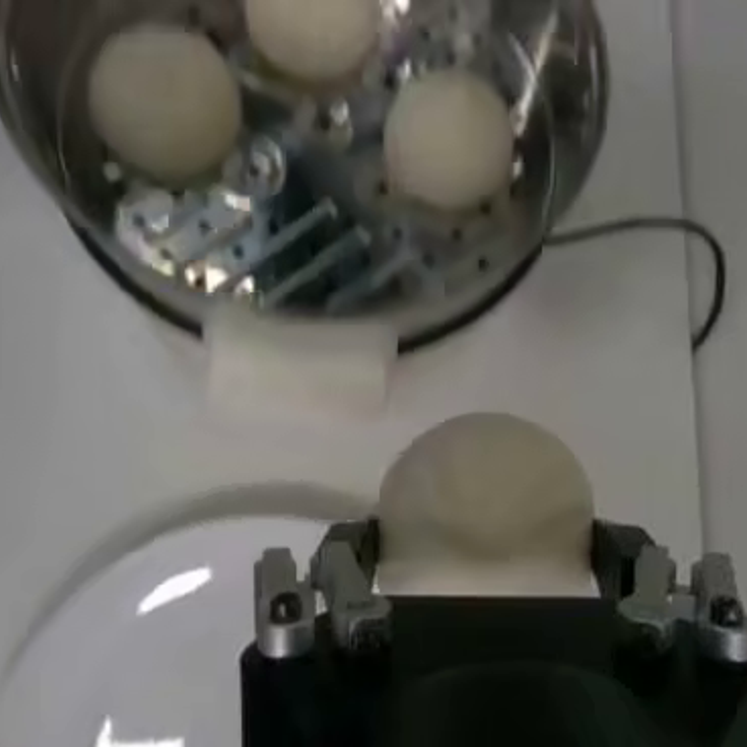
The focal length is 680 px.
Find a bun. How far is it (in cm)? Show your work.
Pixel: (486, 498)
Opposite edges: (378, 504), (593, 504)
Size in pixels = 593 - 378 = 215 px
Real size ≈ 7.4 cm
Depth = focal length × real size / size in pixels = 680 × 7.4 / 215 = 23.4 cm
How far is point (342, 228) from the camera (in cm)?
37.5
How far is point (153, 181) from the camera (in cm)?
36.0
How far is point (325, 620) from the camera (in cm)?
15.4
